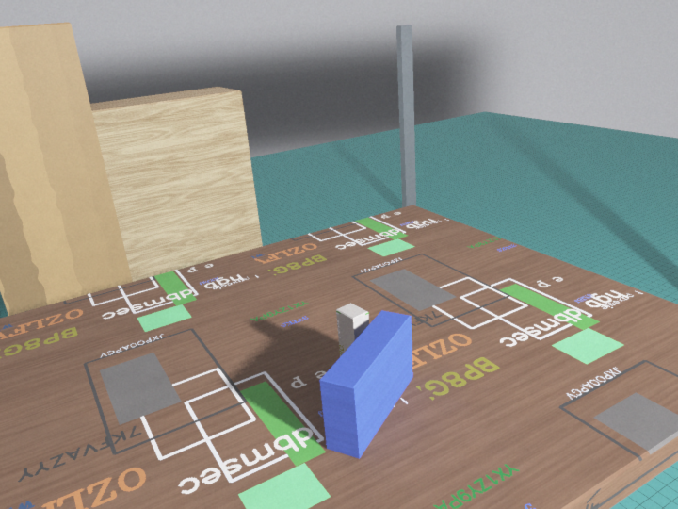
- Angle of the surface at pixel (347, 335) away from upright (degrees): 0
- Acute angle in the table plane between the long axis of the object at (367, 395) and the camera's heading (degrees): 30
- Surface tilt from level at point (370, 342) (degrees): 0
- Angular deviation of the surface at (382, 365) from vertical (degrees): 0
